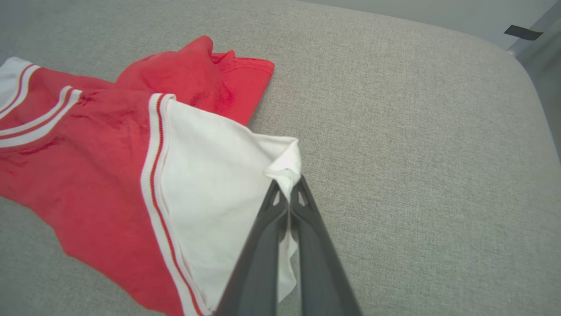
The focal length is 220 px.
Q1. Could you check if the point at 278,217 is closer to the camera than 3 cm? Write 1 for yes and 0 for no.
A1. 0

